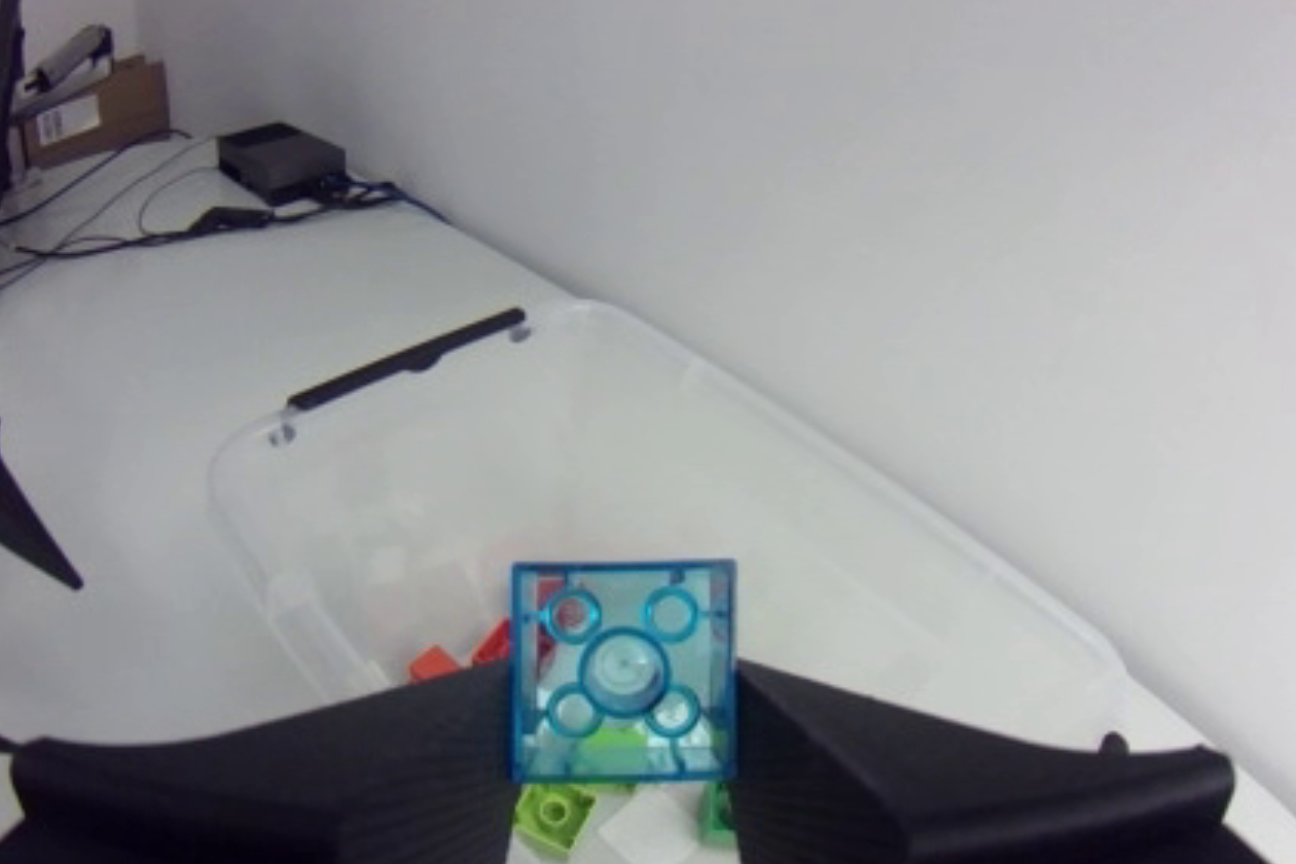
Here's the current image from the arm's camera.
Question: Any idea how wide the blue brick at <624, 677> is? I need it in mm. No need to be exact.
Answer: Approx. 31 millimeters.

Question: the depth at the blue brick at <624, 677>? I need it in mm. No need to be exact.
Answer: Approx. 92 millimeters.

